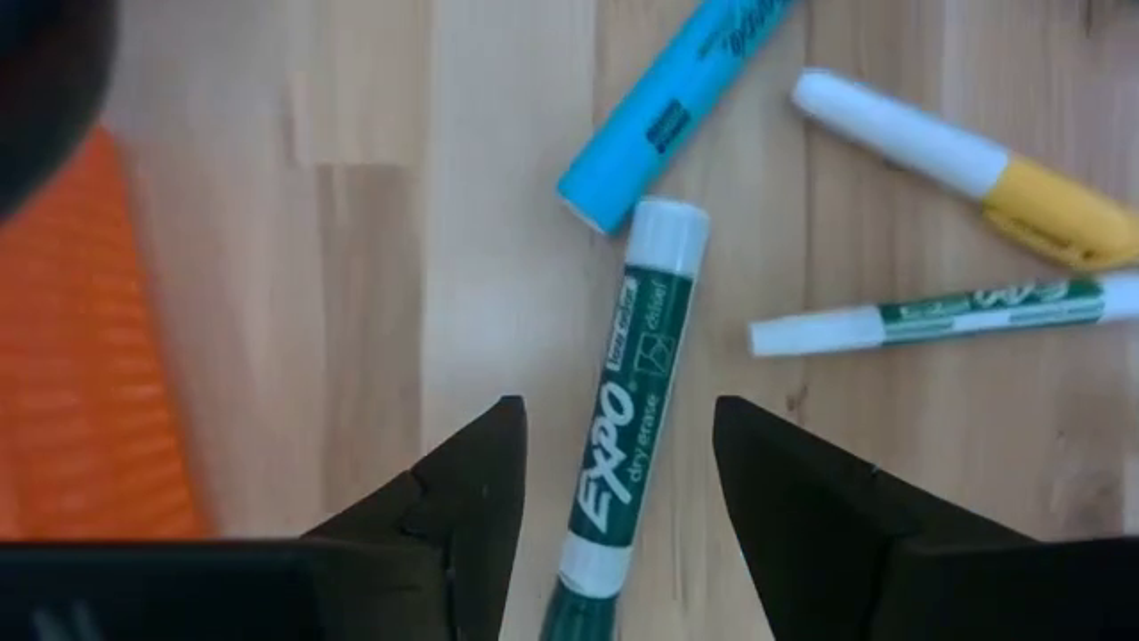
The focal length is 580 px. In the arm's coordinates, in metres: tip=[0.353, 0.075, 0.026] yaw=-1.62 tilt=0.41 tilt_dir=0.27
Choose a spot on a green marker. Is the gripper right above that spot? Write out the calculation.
Green marker: pixel (613, 444)
Going straight down, the gripper lands at: (631, 414)
Gap right in the image: about -0.004 m
Gap up in the image: about -0.006 m
Image right, in the arm's axes = (cos(yaw), sin(yaw)) = (cos(-1.62), sin(-1.62)) = (-0.049, -0.999)
Image up, in the arm's axes = (-sin(yaw), cos(yaw)) = (0.999, -0.049)
Move = gap right * image right + gap up * image up = -0.004 * (-0.049, -0.999) + (-0.006) * (0.999, -0.049) = (-0.006, 0.004) m
New position = tip + move = (0.353, 0.075) + (-0.006, 0.004) = (0.347, 0.079) m
Distance to move = sqrt((-0.006)^2 + 0.004^2) = 0.007 m
Lined up (within 0.02 m)? 0.007 < 0.02, so yes
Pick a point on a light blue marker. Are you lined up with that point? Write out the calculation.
Light blue marker: pixel (668, 107)
Going straight down, the gripper lands at: (631, 414)
Gap right in the image: about 0.010 m
Gap up in the image: about 0.071 m
Image right, in the arm's axes = (cos(yaw), sin(yaw)) = (cos(-1.62), sin(-1.62)) = (-0.049, -0.999)
Image up, in the arm's axes = (-sin(yaw), cos(yaw)) = (0.999, -0.049)
Move = gap right * image right + gap up * image up = 0.010 * (-0.049, -0.999) + 0.071 * (0.999, -0.049) = (0.070, -0.013) m
New position = tip + move = (0.353, 0.075) + (0.070, -0.013) = (0.423, 0.062) m
Distance to move = sqrt(0.070^2 + (-0.013)^2) = 0.071 m
Lined up (within 0.02 m)? 0.071 >= 0.02, so no
